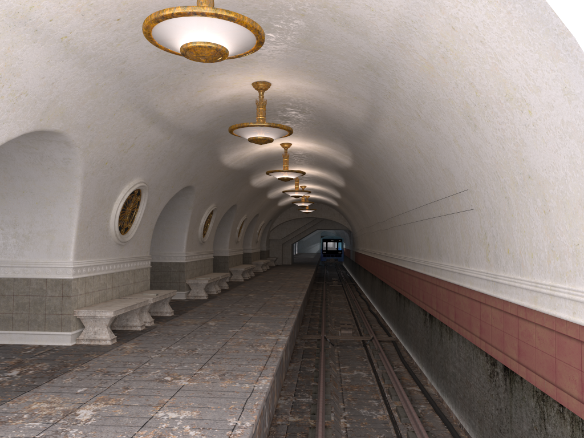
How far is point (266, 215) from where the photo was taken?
88.5 feet

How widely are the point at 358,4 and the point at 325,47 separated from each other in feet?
4.54

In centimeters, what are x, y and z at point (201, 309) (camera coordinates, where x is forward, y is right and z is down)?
(1134, -203, 204)

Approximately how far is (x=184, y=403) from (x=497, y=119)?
385cm

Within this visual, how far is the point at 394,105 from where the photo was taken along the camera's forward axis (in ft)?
21.5

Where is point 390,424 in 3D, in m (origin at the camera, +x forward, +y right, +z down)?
(7.43, 1.45, 3.02)

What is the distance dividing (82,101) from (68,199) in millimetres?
1875

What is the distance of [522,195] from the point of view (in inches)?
176

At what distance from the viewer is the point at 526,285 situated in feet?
15.1

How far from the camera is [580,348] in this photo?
3.67 metres

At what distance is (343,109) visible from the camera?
27.2 ft

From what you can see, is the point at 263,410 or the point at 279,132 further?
the point at 279,132

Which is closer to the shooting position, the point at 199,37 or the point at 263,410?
the point at 199,37

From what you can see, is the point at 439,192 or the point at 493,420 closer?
the point at 493,420

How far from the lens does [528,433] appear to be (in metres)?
4.86

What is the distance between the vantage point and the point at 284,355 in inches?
296

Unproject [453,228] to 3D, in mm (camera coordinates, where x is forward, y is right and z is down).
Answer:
(7096, 2261, 132)

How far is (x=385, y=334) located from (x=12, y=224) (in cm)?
998

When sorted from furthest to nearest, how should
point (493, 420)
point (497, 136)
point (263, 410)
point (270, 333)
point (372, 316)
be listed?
1. point (372, 316)
2. point (270, 333)
3. point (493, 420)
4. point (263, 410)
5. point (497, 136)

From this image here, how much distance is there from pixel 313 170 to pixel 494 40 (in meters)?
13.6

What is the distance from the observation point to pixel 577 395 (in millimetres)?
3717

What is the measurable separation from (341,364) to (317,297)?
1208cm

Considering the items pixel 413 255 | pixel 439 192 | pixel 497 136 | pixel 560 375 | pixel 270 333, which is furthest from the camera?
pixel 413 255
